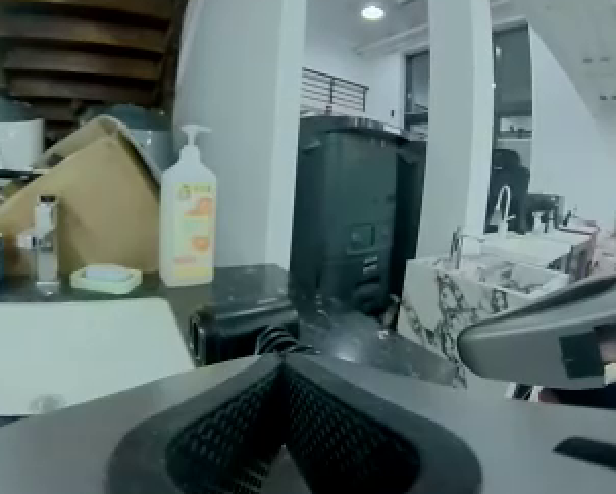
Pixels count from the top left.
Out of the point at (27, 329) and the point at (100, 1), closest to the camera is the point at (27, 329).
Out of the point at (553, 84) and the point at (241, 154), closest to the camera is the point at (241, 154).
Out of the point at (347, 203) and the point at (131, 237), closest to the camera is the point at (131, 237).
